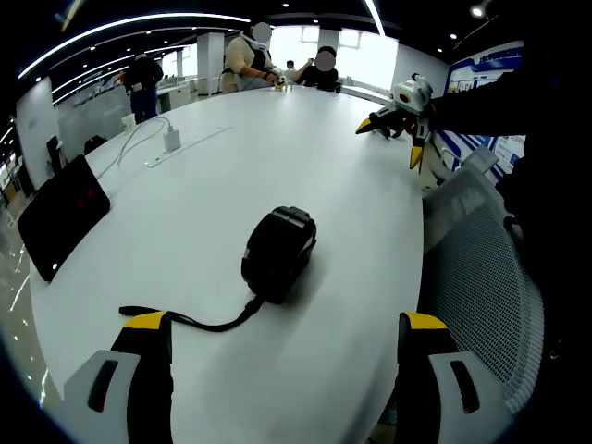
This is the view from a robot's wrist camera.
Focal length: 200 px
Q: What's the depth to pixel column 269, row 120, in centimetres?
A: ~63 cm
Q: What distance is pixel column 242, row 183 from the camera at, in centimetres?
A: ~35 cm
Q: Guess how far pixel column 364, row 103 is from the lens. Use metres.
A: ~1.35 m
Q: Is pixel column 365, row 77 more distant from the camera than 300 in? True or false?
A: False
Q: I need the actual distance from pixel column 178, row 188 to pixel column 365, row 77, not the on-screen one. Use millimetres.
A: ~5313 mm
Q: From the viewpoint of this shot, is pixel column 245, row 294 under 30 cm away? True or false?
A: True
